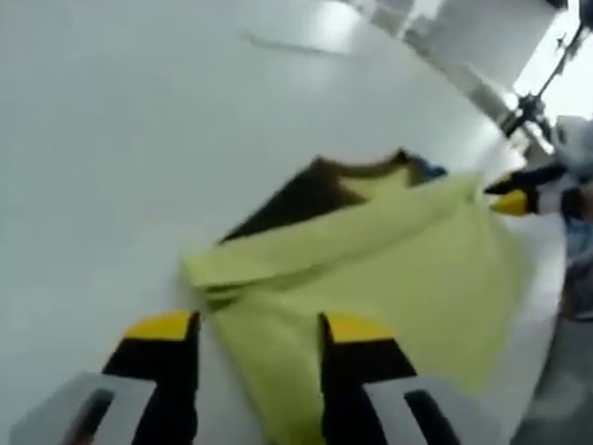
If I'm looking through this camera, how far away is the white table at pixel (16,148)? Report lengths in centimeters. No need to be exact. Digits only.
13
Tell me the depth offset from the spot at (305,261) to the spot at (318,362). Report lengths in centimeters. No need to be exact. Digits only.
-3
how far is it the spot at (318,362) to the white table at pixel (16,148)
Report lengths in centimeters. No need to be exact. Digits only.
25
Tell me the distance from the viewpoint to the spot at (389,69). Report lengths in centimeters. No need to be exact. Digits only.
52
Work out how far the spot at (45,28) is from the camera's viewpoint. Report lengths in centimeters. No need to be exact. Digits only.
21
